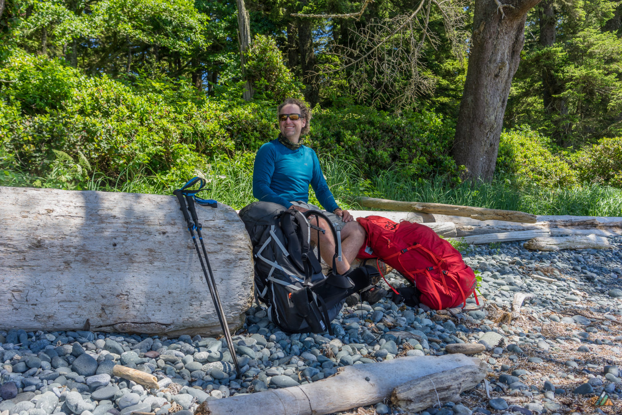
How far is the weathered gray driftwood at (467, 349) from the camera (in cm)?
267.8
